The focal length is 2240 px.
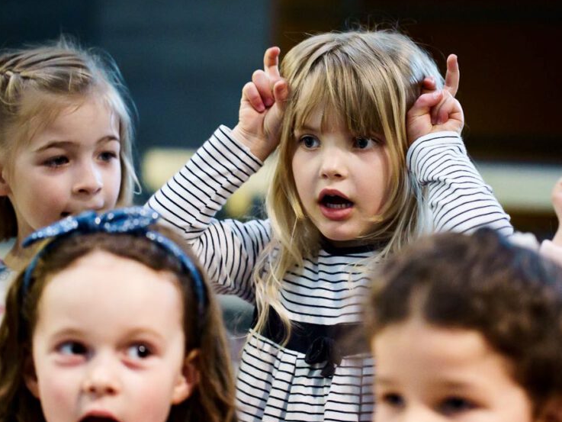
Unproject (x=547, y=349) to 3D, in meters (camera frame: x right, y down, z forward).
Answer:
(0.32, 0.17, 2.70)

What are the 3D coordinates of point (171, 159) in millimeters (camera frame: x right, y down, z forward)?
(-481, -229, 9880)

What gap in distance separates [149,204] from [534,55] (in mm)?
9399

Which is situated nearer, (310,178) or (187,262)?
(187,262)

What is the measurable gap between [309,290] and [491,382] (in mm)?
1624

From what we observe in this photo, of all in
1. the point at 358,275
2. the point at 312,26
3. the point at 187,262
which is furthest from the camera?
the point at 312,26

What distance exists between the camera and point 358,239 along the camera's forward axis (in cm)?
433

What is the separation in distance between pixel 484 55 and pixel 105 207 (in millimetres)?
9361

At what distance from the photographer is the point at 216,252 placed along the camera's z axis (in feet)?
14.6

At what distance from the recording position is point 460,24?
14.0 m

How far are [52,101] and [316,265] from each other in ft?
2.45

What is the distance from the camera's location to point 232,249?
4.48m

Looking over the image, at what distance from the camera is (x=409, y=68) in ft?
14.6

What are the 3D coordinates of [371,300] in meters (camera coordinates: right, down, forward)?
(0.12, 0.12, 2.94)

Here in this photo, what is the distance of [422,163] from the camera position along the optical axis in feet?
13.9

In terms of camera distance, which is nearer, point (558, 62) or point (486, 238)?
point (486, 238)

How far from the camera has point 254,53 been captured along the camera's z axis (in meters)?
10.1

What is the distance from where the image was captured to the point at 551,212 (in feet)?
36.9

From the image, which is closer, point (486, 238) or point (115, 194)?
point (486, 238)

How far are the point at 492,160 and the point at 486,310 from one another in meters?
9.75

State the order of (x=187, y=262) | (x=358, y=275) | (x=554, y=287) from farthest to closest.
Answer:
1. (x=358, y=275)
2. (x=187, y=262)
3. (x=554, y=287)

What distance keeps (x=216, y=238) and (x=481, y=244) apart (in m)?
1.66

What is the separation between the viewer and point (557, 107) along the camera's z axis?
13695 mm
